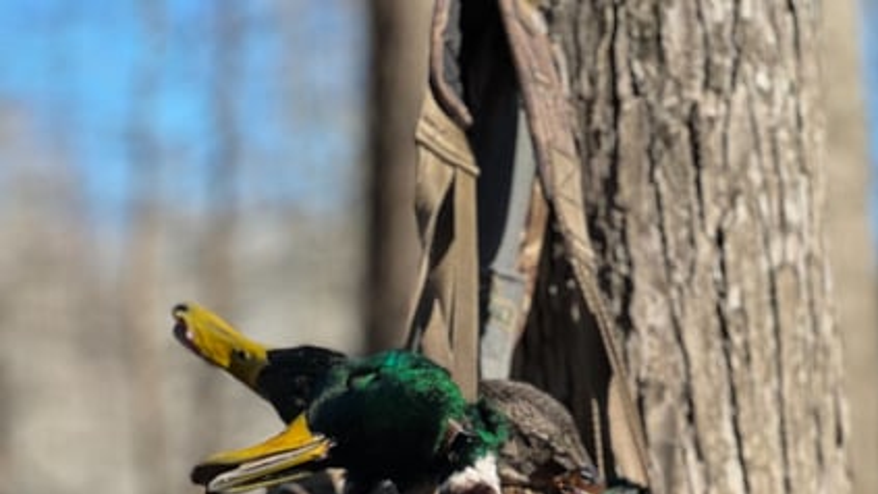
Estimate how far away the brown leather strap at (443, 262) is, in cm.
242.1
